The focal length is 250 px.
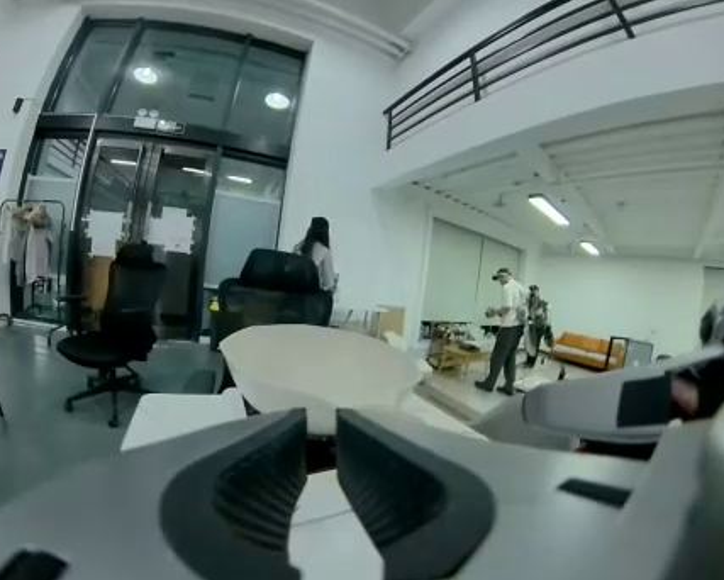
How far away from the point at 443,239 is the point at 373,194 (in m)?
1.509

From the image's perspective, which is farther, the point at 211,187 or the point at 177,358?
the point at 211,187

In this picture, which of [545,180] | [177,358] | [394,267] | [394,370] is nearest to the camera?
[394,370]

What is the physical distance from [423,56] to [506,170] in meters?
1.951

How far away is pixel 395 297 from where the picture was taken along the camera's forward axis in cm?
366.2

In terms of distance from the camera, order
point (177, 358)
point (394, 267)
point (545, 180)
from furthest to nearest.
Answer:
point (394, 267) → point (545, 180) → point (177, 358)

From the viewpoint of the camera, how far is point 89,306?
6.527ft

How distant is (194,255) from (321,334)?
2852 mm

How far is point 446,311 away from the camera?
4375mm

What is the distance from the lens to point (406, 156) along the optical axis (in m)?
2.754

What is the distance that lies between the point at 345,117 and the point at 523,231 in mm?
4287

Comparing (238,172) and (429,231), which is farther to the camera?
(429,231)

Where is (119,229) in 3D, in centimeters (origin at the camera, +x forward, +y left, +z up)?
(209.0, 272.4, 68.8)

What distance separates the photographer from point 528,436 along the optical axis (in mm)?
671

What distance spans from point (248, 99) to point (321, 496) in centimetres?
393.8

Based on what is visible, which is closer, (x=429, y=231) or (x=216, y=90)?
(x=216, y=90)

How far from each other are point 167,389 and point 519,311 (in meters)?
3.836

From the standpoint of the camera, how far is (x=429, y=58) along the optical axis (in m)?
2.658

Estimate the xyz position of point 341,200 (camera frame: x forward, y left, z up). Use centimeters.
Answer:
(311.7, 24.0, 112.7)

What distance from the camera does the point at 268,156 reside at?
2.860 m

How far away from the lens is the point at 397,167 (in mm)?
2872

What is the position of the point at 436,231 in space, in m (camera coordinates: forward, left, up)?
(4.056, -1.212, 0.933)

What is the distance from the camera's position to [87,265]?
6.309 ft
